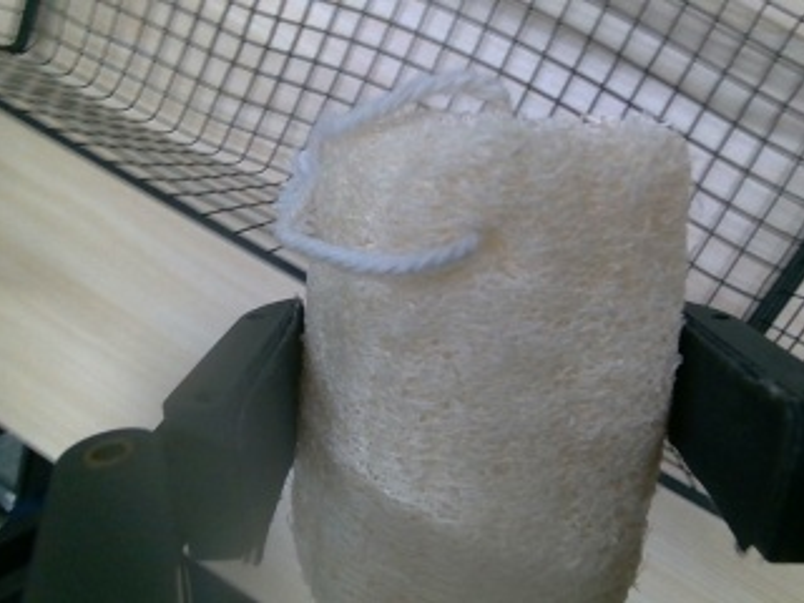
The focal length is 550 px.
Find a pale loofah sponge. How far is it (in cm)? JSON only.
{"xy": [493, 360], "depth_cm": 7.2}
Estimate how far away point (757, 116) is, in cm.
19.9
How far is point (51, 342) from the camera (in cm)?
30.2
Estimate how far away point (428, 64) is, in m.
0.226
